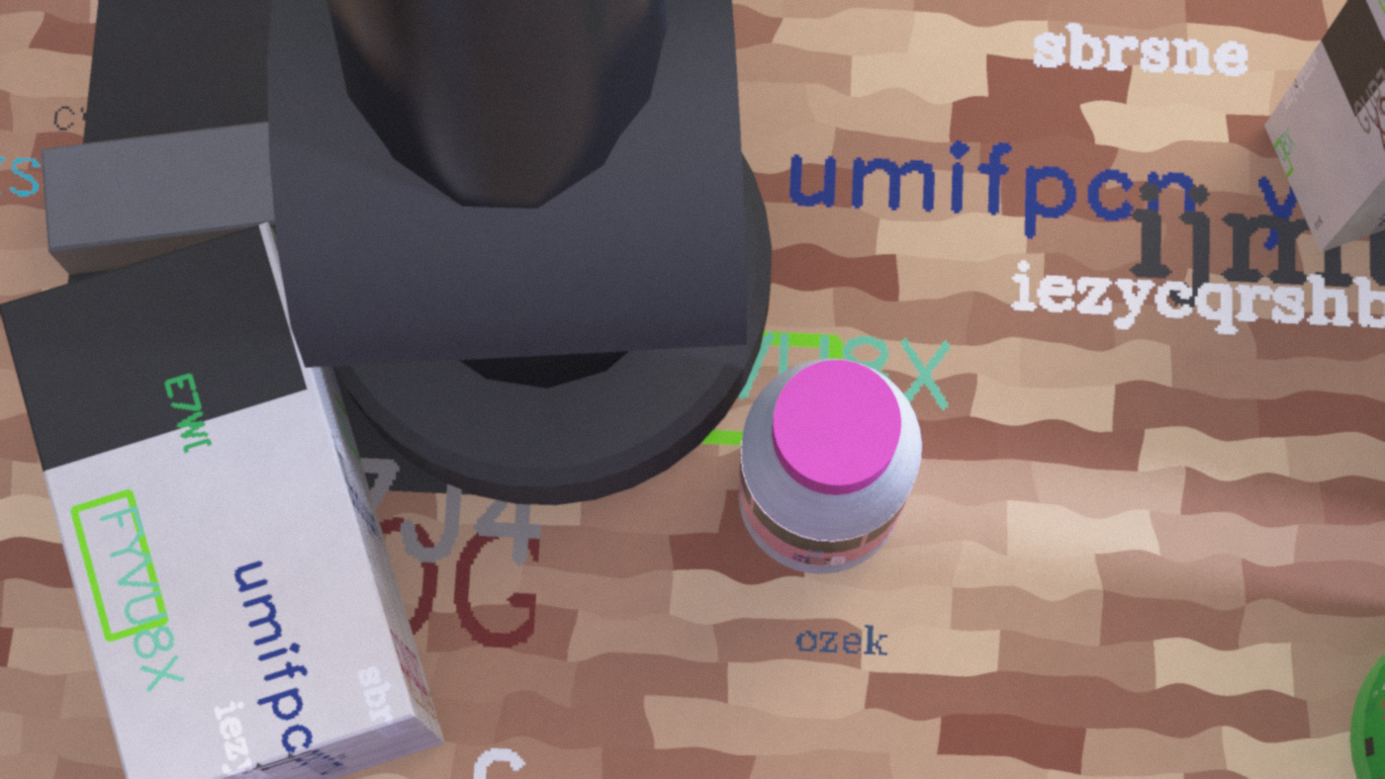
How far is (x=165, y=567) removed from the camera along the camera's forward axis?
61.2cm

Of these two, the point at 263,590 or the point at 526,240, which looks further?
the point at 263,590

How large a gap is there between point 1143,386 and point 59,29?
1.035ft

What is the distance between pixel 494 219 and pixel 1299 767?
27.3cm

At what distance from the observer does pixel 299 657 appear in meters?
0.608

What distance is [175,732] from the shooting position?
0.604 m

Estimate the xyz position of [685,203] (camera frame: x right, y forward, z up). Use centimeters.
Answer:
(-0.2, 54.9, 4.0)

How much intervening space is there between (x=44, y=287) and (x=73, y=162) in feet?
0.128

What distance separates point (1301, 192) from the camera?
70.3 cm

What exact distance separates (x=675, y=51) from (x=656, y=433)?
0.454 feet

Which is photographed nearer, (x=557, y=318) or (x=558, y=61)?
(x=558, y=61)

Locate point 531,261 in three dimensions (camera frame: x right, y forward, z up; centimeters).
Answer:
(-3.4, 55.4, 2.7)

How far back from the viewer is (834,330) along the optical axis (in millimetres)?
702

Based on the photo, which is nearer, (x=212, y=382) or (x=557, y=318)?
(x=557, y=318)

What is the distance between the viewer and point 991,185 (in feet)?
2.331

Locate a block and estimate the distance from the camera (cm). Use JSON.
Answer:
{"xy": [153, 194], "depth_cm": 68.5}

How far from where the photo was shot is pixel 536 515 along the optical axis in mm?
691

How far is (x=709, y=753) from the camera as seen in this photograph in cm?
67.7
